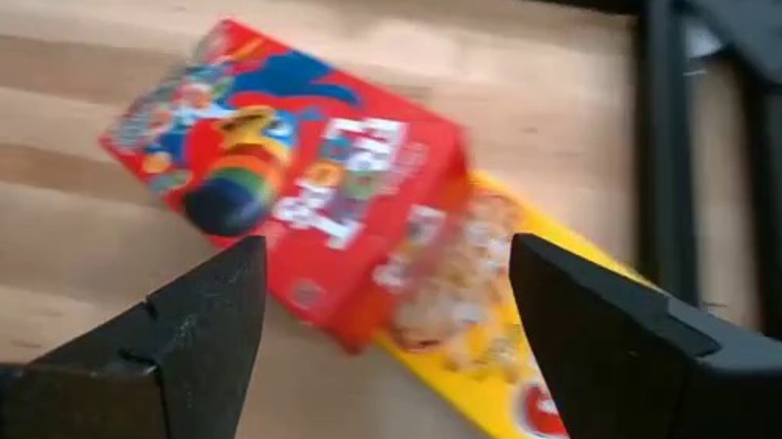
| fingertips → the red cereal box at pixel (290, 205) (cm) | 6 |
